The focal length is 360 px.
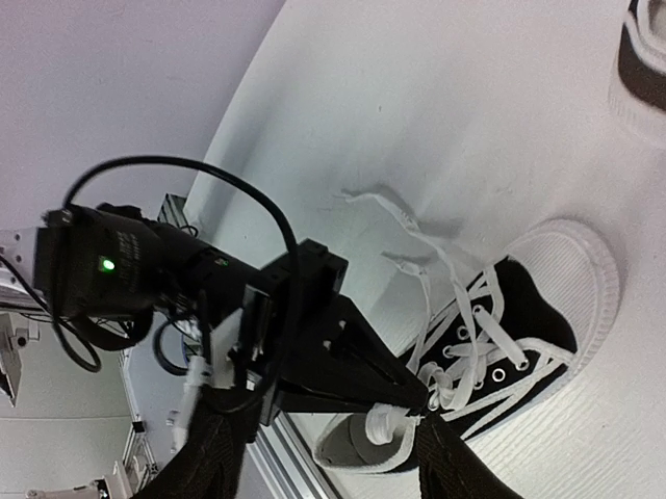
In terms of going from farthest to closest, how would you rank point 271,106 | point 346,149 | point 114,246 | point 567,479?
point 271,106, point 346,149, point 567,479, point 114,246

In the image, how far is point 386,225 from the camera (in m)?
0.32

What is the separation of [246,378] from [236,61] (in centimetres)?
56.2

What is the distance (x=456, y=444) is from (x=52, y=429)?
200.1 centimetres

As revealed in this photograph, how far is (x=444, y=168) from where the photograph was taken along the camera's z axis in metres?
0.28

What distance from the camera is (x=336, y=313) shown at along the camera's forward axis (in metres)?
0.20

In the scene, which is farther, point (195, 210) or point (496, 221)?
point (195, 210)

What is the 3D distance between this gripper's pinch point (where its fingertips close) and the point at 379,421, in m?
0.09

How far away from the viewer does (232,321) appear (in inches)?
6.61

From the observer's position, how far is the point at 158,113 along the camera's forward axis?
54.8 cm

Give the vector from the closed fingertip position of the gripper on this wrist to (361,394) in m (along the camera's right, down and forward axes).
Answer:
(0.016, 0.022, 0.078)

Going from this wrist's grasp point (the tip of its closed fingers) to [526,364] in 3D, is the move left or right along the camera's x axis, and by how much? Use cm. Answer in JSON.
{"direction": "right", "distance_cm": 11.5}

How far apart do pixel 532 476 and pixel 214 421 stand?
23.9 centimetres

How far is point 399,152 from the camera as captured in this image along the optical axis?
0.32 meters

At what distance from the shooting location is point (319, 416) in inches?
13.73

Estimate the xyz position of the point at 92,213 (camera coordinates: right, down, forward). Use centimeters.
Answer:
(-11.2, -1.8, 14.6)

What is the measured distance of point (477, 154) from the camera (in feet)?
0.86

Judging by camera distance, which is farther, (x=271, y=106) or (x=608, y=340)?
(x=271, y=106)

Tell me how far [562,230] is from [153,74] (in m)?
0.60

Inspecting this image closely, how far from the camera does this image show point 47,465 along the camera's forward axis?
1.25m

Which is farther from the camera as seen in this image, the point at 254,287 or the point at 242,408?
the point at 254,287

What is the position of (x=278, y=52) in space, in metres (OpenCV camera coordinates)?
(-0.074, -0.310, 0.500)

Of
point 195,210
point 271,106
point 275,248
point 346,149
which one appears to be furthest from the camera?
point 195,210

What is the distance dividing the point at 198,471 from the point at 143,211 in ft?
2.26

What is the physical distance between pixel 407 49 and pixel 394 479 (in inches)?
16.42

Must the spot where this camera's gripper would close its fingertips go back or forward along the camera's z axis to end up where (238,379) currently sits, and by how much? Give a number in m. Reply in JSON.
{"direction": "forward", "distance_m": 0.077}

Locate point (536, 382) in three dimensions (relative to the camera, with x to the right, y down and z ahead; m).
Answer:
(0.124, 0.077, 0.176)
